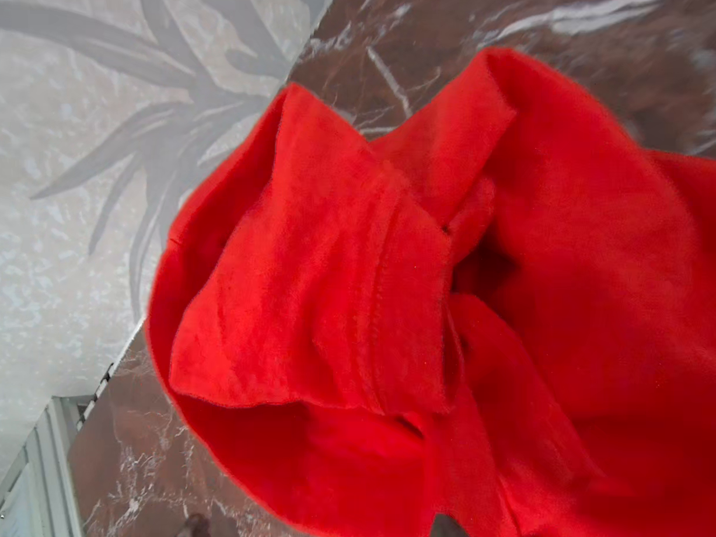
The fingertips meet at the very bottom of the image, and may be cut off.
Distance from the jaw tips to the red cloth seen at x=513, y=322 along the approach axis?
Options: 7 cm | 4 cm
7 cm
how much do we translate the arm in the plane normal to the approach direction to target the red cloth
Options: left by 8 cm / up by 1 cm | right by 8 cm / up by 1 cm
right by 8 cm / up by 1 cm
